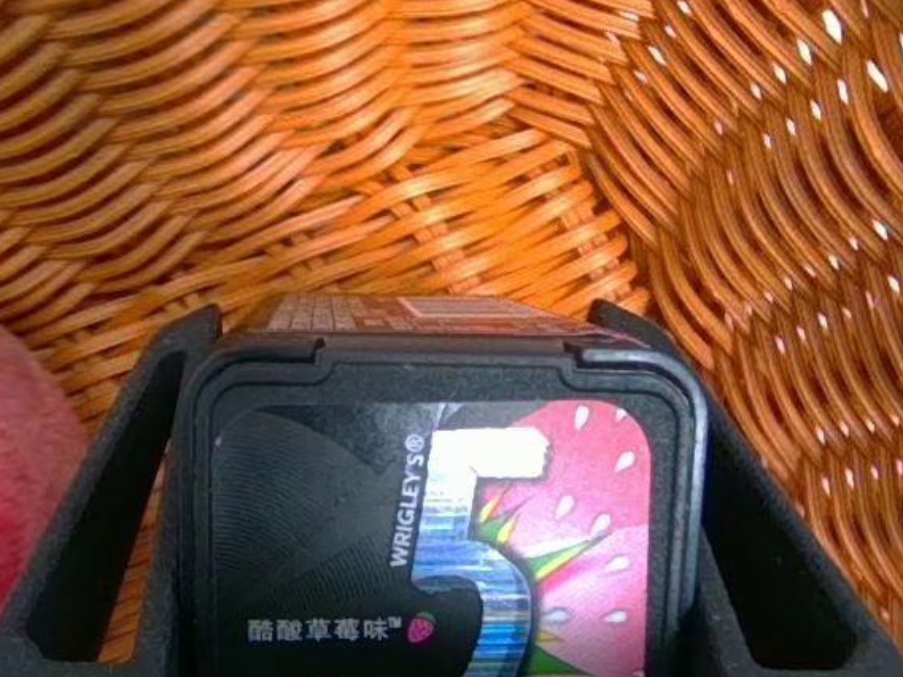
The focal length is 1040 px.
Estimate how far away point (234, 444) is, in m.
0.079
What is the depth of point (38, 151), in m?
0.165
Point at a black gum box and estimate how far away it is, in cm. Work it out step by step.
Position in the image: (437, 455)
Edge pixels: (183, 565), (691, 593)
Apparent span = √((691 − 183)² + (593 − 565)²) = 509 px
Real span ≈ 3.9 cm
Depth = focal length × real span / apparent span = 1040 × 3.9 / 509 = 8.0 cm
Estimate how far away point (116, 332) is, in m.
0.200
